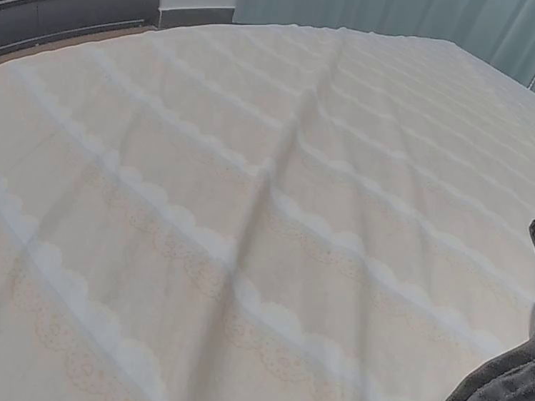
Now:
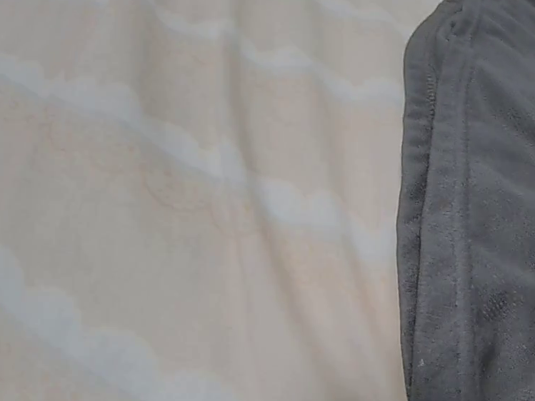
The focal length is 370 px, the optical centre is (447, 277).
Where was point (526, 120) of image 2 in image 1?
out of view
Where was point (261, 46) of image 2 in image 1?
[399, 398]
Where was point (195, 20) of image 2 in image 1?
[330, 341]
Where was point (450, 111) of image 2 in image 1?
out of view
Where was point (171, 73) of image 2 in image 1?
out of view
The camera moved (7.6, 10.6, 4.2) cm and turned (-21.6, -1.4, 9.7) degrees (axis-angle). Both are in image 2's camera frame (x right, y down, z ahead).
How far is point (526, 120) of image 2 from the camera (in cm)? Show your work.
In image 1: out of view, so can't triangulate
Estimated depth ≈ 16.5 cm
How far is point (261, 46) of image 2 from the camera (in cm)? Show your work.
In image 1: (399, 398)
Lens distortion: too large to triangulate
Estimated depth ≈ 15.1 cm
